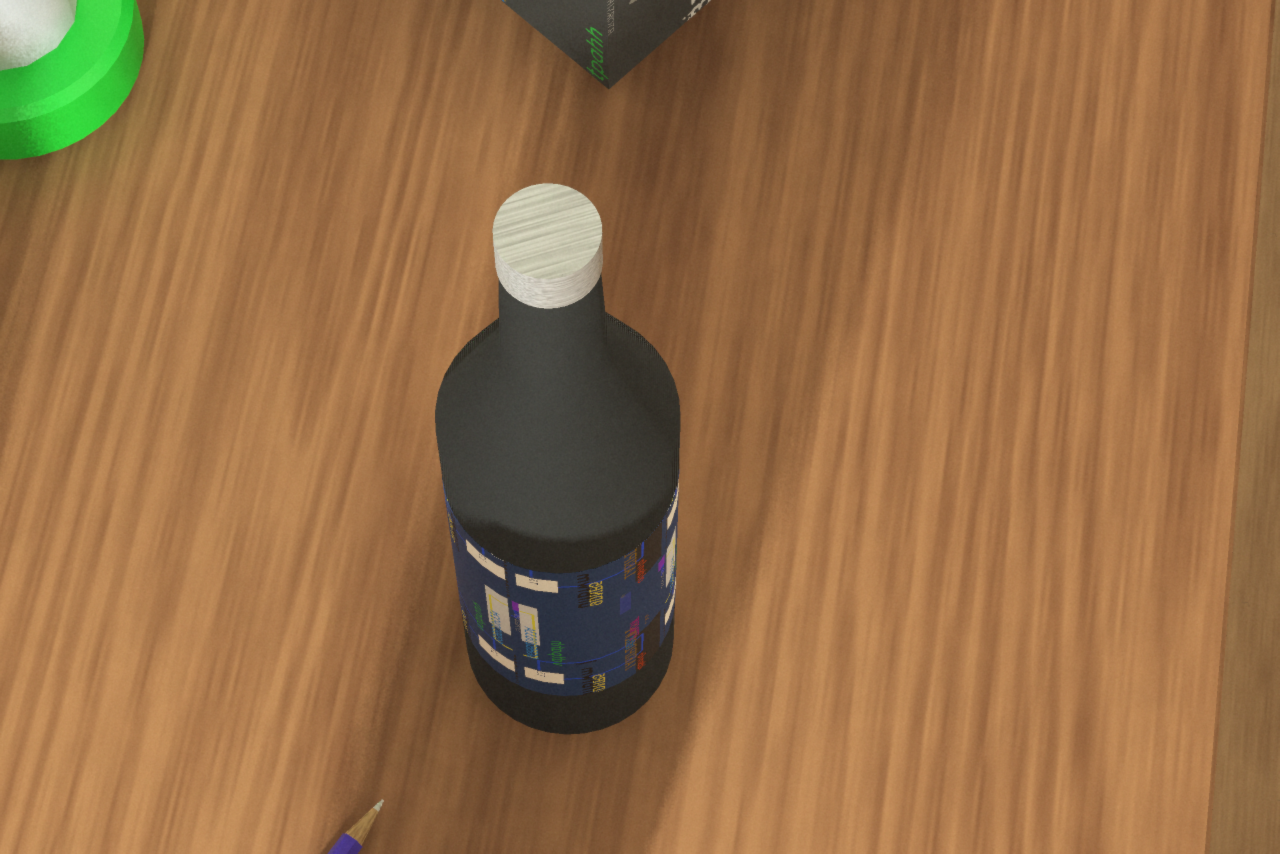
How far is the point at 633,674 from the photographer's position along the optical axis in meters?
1.018

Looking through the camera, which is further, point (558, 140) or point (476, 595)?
point (558, 140)

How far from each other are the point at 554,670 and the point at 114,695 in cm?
17.4

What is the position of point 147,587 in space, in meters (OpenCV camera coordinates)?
(-0.182, 0.059, 1.075)

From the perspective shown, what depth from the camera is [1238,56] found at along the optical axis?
1.176 m

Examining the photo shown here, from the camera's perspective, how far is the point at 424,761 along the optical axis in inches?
41.18

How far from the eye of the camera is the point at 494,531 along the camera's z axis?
89.9 centimetres

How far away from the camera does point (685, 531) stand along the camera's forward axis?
42.72 inches

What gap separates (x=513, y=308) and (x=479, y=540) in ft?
0.405

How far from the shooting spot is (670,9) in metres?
1.162

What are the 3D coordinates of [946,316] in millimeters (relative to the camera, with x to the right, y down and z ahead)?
(118, -43, 1124)

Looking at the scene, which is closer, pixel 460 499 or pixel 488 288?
pixel 460 499

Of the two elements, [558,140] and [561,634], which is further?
[558,140]

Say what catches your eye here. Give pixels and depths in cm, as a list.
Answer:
- bottle (561, 481): 87.1 cm

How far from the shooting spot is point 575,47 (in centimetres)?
116.3

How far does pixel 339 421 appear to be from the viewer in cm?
110.5

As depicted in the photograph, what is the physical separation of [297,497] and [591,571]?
20.8cm

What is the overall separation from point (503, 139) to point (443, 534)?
0.172 meters
